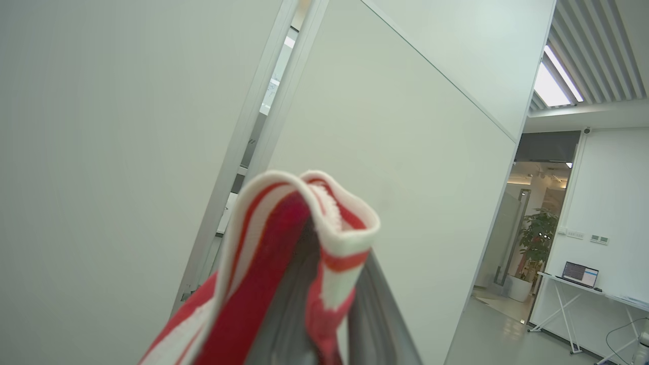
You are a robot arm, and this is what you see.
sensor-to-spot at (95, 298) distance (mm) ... 433
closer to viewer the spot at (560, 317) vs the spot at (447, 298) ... spot at (447, 298)
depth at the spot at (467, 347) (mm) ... 1746
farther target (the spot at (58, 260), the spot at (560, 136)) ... spot at (560, 136)
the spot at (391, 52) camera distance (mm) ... 605
